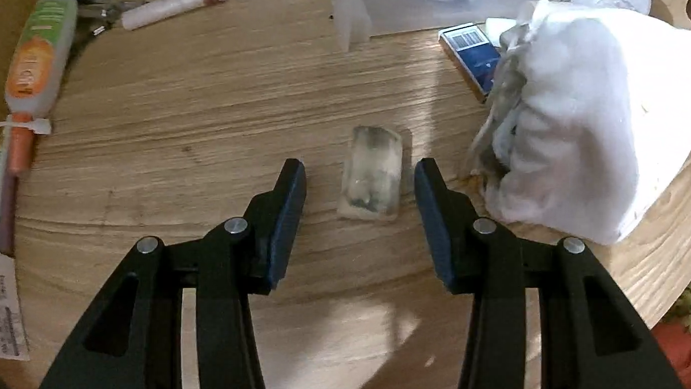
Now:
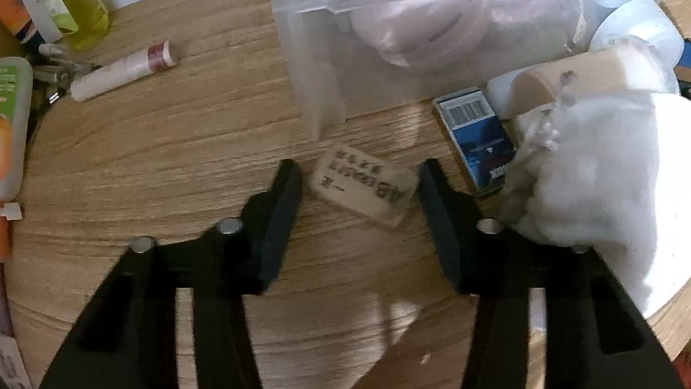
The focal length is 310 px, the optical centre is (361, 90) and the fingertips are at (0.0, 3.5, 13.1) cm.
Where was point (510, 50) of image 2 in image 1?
out of view
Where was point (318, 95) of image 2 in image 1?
[352, 10]
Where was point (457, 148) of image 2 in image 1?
[461, 62]
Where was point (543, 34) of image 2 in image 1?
out of view
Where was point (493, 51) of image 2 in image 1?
out of view
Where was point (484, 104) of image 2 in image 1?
[480, 35]
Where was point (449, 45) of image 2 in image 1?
out of view
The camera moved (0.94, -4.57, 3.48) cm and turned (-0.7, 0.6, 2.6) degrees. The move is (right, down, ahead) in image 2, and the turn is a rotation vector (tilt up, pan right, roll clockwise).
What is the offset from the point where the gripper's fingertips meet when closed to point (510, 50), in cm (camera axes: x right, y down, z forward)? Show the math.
Match in image 1: out of view, so can't triangulate
Depth ≈ 13.4 cm
Right of the camera ≈ 7.0 cm
Down from the camera ≈ -1.9 cm
Offset = (right, down, depth) - fingertips = (7.0, -1.9, 13.4) - (0.0, 3.5, 13.1) = (7.0, -5.4, 0.3) cm
Would the fingertips close on that exact spot? no
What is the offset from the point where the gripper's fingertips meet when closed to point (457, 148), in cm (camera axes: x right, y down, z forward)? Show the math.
Match in image 1: (461, 62)
Lens distortion: small
With the camera's turn undone = (461, 62) rotated by (0.7, -0.6, -2.6) degrees = (456, 54)
Parallax in y = 54 - 148 = -94 px
Pixels from centre = 54 - 90 = -36 px
Depth = (focal length * move down - pixels from centre * move ahead) / parallax = (310 * (-4.57) - (-36) * 3.48) / (-94) = (-1416.7 - (-125.28)) / (-94) = -1291.42 / (-94) = 13.7 cm
Right of the camera ≈ 4.4 cm
Down from the camera ≈ 2.7 cm
Offset = (right, down, depth) - fingertips = (4.4, 2.7, 13.7) - (0.0, 3.5, 13.1) = (4.4, -0.8, 0.6) cm
Would the fingertips close on that exact spot? maybe
